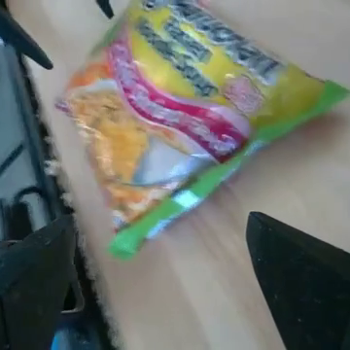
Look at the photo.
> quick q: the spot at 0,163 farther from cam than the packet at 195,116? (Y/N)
Y
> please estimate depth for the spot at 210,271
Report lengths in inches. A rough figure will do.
Roughly 6in
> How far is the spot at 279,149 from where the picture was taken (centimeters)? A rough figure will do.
Roughly 15cm
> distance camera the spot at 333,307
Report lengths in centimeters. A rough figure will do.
Roughly 7cm
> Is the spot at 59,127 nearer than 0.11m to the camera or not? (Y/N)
N
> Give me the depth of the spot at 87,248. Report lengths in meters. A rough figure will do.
Roughly 0.20m
